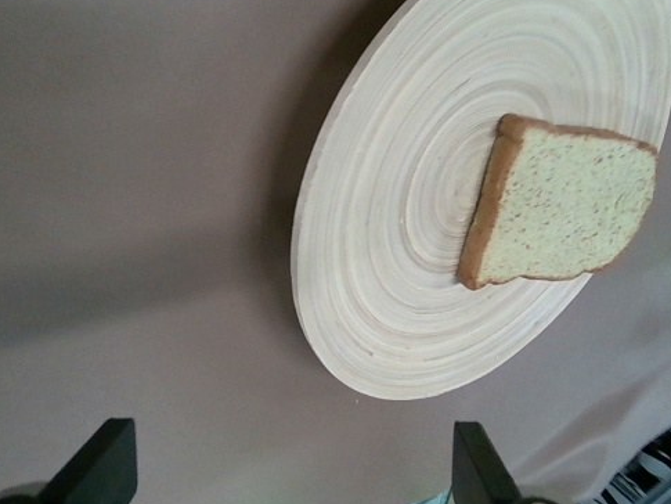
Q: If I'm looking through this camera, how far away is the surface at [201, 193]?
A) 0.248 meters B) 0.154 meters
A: A
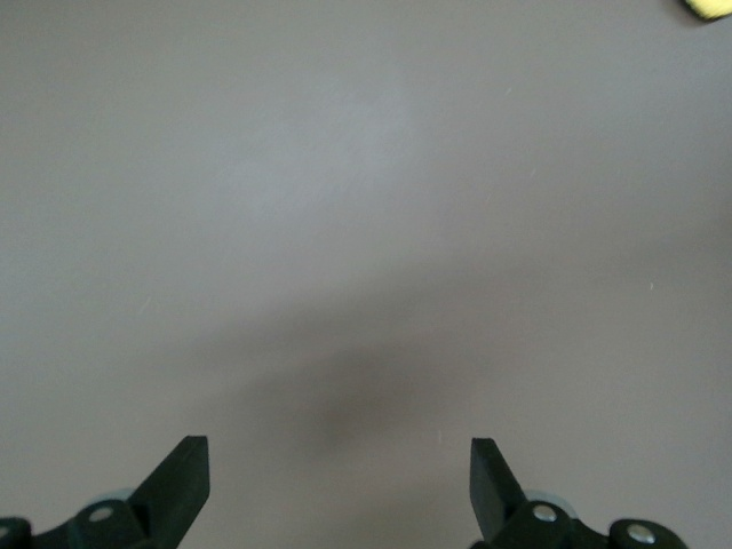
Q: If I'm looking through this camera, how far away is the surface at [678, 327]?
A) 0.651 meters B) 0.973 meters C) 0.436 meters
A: C
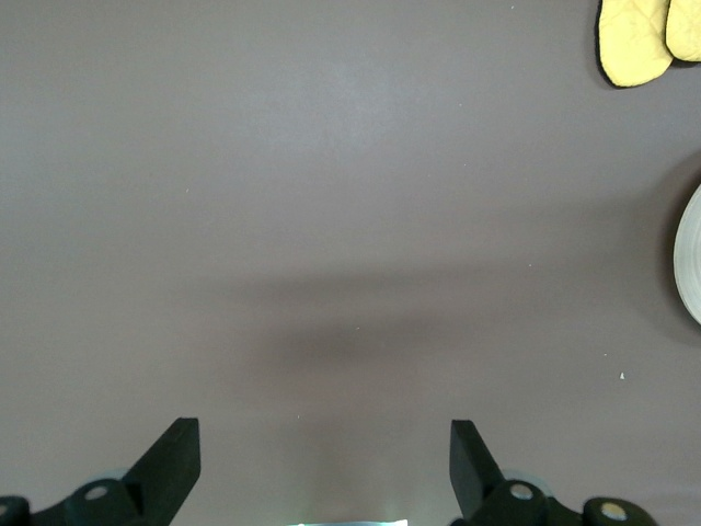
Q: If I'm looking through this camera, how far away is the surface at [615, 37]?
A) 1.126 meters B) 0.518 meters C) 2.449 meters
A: B
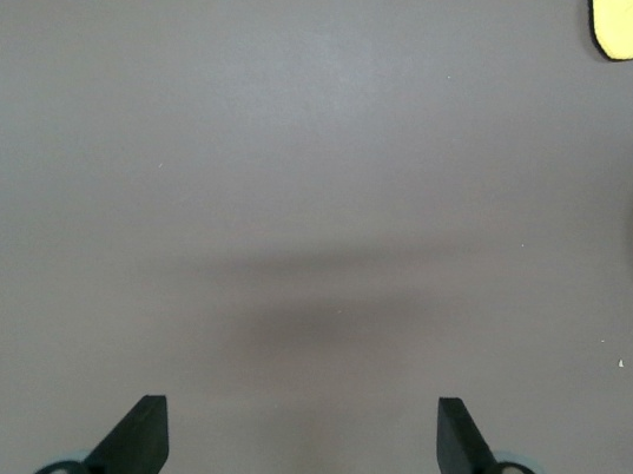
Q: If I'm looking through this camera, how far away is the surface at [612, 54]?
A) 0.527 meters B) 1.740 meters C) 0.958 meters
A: A
